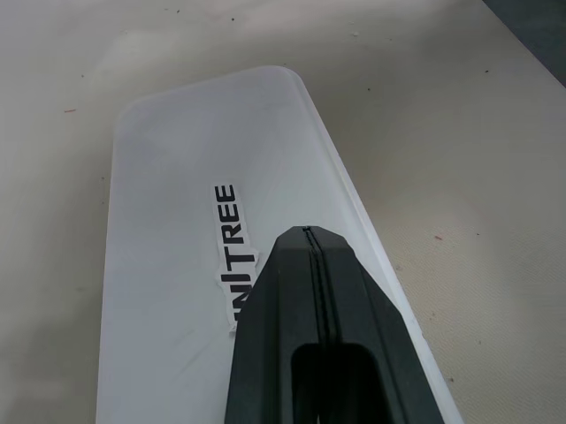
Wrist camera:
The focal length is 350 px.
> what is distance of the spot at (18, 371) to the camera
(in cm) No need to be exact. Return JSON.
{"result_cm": 11}
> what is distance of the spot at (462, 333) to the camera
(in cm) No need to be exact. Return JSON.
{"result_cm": 11}
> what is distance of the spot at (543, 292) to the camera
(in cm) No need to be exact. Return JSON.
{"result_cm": 11}
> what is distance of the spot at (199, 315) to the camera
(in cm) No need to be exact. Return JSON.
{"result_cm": 10}
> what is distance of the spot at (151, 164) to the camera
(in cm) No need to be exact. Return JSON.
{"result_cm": 14}
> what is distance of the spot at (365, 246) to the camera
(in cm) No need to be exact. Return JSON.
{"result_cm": 12}
